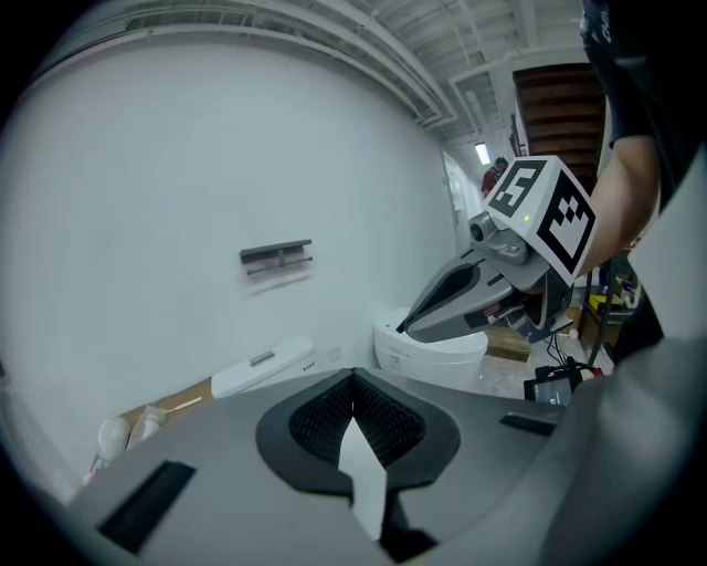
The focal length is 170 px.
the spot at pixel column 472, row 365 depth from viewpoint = 70.0 cm.
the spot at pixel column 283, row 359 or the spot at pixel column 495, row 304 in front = The spot at pixel column 495, row 304.
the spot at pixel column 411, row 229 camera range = 145.1 cm.
